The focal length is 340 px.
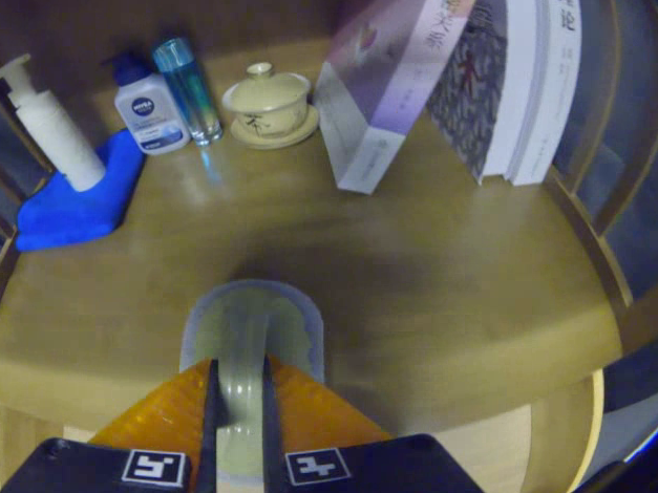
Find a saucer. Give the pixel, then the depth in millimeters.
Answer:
(276, 143), 289 millimeters

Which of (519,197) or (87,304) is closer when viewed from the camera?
(87,304)

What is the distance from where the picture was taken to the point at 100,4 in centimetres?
17.3

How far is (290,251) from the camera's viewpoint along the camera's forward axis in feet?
0.768

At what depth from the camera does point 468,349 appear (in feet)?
0.597

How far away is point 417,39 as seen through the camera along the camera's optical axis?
0.509 ft

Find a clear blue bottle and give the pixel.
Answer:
(188, 88)

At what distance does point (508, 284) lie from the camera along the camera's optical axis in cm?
20.5

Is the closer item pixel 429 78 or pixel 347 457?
pixel 347 457

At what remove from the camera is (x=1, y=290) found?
20.8 centimetres

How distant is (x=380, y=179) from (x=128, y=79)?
0.817ft

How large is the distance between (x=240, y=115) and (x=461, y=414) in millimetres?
305

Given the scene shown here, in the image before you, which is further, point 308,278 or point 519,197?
point 519,197

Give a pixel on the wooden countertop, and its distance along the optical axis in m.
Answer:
[450,285], 0.209 m

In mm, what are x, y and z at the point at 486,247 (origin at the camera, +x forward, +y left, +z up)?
(225, -116, -2)

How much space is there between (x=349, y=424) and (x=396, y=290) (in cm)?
12.5

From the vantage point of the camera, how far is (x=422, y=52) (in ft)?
0.534

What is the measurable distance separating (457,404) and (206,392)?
5.43 inches

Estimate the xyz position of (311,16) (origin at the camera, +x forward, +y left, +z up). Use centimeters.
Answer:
(24.7, -0.2, 24.5)

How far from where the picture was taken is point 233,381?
0.427 feet

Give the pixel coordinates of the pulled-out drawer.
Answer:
[483,464]

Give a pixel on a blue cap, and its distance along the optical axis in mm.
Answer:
[128,67], 223 mm

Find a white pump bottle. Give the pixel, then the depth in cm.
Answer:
[51, 123], 20.9 cm
